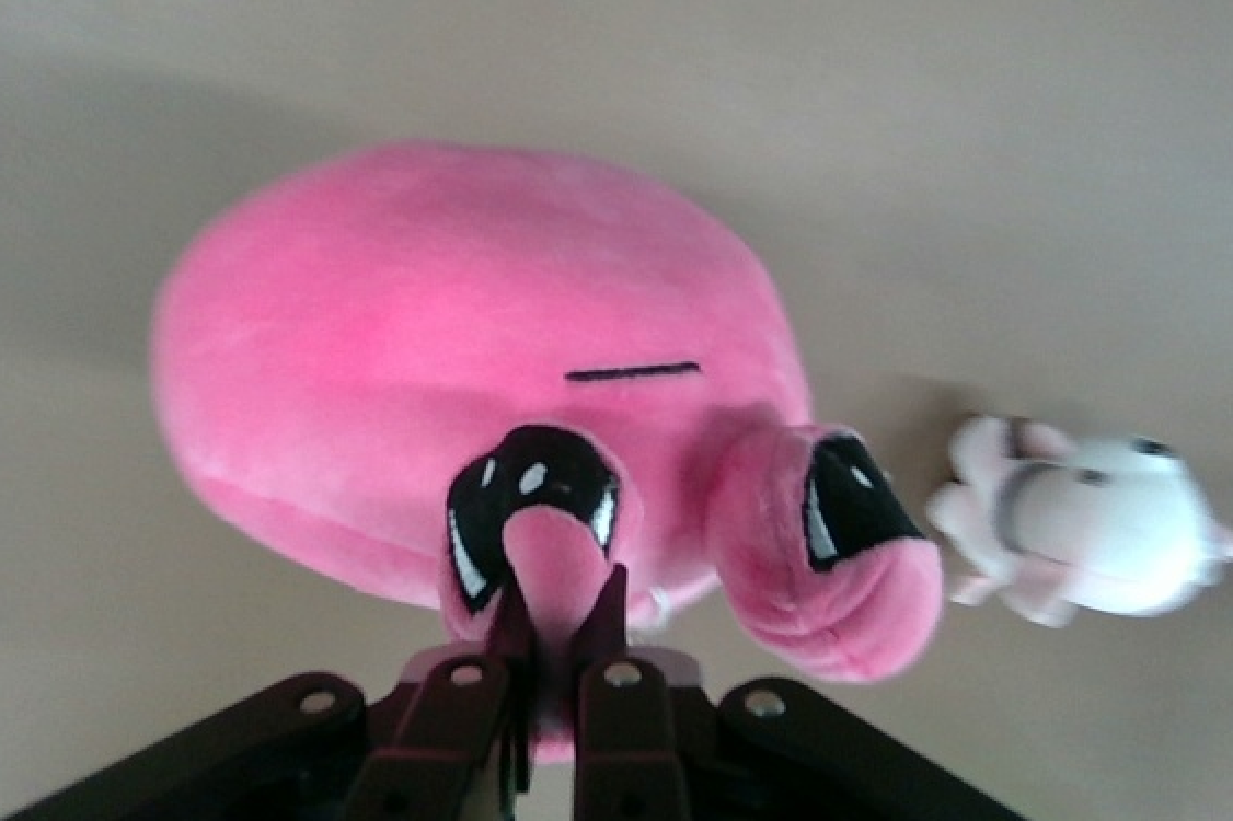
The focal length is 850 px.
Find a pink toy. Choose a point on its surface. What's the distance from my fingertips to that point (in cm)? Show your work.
Where the fingertips would meet: pixel (564, 643), depth ≈ 16.4 cm
Pink toy: pixel (452, 368), depth ≈ 18.9 cm
Forward = object depth − fingertip depth = 18.9 − 16.4 = 2.5 cm
Right of the fingertips ≈ -2.7 cm
Down from the fingertips ≈ -5.2 cm
Total distance = √(forward² + right² + down²) = √(2.5² + (-2.7)² + (-5.2)²) = 6.4 cm
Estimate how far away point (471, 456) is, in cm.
18.4
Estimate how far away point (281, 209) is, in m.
0.209
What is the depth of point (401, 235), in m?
0.201
